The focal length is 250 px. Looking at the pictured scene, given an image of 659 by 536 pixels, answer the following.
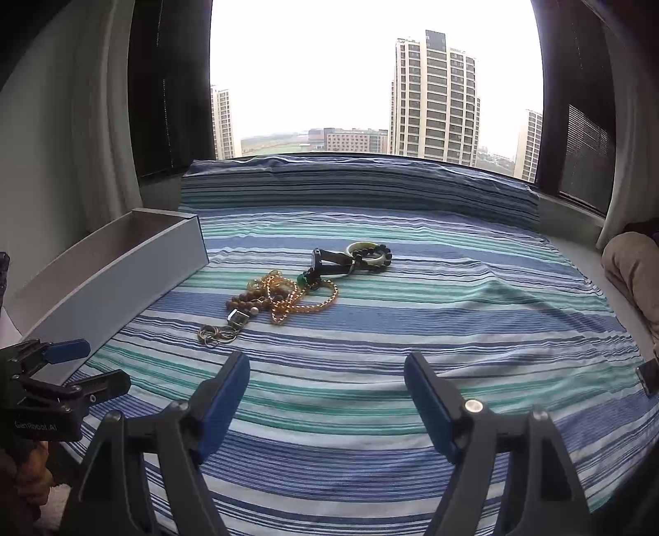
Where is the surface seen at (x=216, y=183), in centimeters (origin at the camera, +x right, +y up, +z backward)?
(-35.0, 32.4, -71.2)

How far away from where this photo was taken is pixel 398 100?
67.3cm

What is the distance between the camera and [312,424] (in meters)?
0.21

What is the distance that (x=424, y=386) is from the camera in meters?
0.09

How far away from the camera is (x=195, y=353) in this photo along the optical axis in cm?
28.0

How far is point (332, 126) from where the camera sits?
2.484ft

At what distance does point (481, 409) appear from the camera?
6.7 centimetres

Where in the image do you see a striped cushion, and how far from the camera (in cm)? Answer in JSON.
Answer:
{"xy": [358, 185], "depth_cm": 67.2}

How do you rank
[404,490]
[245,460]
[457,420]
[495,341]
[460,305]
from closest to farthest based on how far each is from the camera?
[457,420]
[404,490]
[245,460]
[495,341]
[460,305]

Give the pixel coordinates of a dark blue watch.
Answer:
(330, 264)

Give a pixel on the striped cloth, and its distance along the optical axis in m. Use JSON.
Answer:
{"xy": [412, 322], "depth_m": 0.321}

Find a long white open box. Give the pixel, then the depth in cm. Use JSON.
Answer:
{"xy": [124, 264], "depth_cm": 29.0}

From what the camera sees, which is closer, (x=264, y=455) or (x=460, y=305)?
(x=264, y=455)

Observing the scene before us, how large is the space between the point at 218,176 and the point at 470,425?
2.766 feet

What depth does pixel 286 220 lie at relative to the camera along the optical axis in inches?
24.02

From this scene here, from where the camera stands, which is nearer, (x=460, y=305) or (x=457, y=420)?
(x=457, y=420)

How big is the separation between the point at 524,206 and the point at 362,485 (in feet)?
2.83

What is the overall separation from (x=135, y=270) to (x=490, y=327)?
20.93 inches

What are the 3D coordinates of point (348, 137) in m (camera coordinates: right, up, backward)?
(0.082, 0.508, -0.772)

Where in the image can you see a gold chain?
(306, 298)

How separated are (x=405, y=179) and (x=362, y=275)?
0.40 metres

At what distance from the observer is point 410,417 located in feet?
0.69
